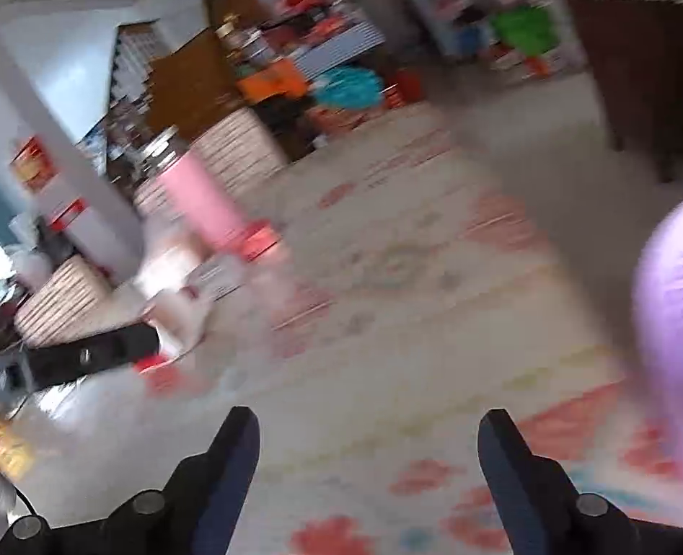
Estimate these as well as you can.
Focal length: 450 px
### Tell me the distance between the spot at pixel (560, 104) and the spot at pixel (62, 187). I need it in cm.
320.1 centimeters or so.

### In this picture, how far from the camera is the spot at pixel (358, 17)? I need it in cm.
That's 271.5 centimeters.

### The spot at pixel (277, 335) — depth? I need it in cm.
Its depth is about 36.7 centimeters.

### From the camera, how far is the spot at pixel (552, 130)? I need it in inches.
Approximately 75.3 inches.

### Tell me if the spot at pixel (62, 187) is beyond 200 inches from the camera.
No

